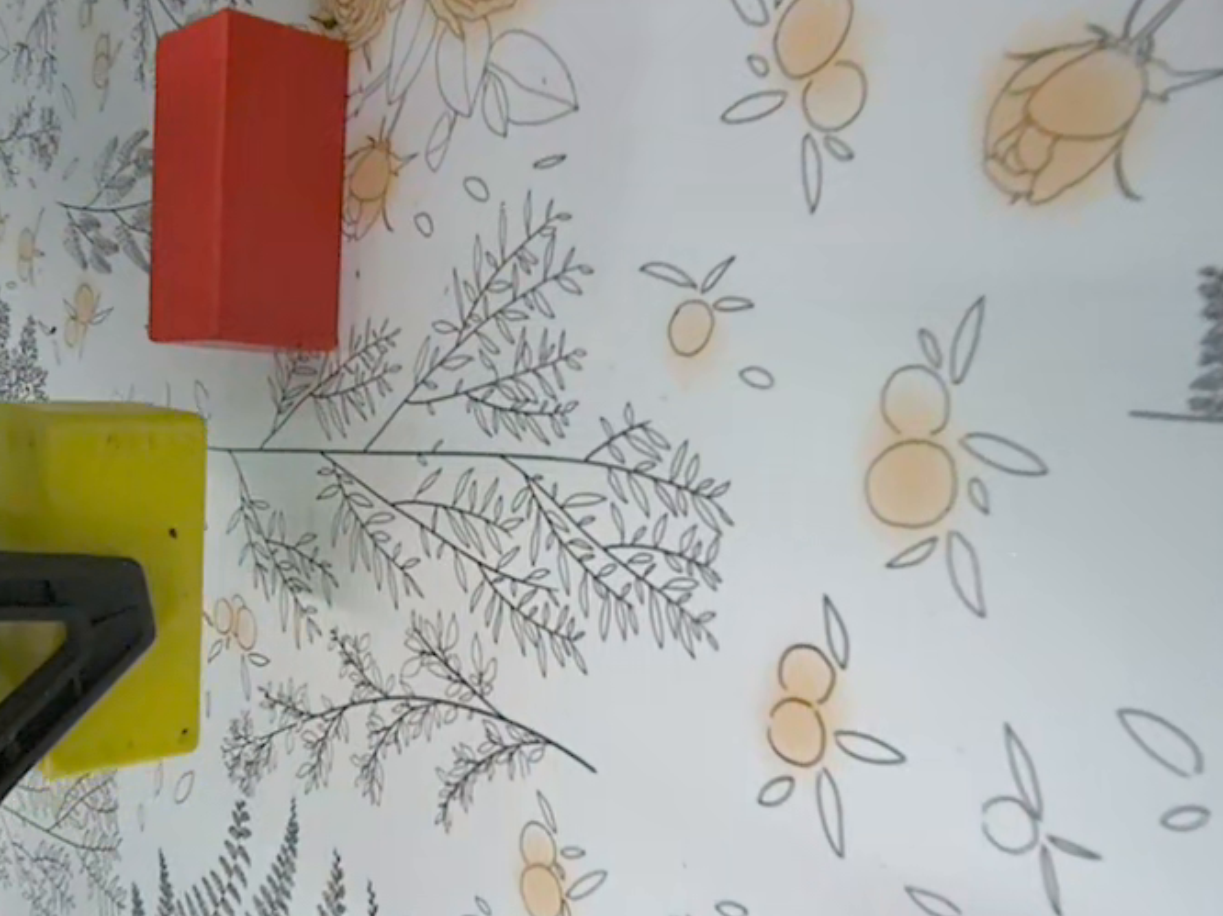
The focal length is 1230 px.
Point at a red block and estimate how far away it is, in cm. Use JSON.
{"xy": [248, 81], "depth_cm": 24.1}
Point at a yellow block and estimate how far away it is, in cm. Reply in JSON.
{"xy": [90, 470], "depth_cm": 20.7}
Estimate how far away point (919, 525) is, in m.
0.161
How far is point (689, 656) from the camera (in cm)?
19.0
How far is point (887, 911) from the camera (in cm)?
16.5
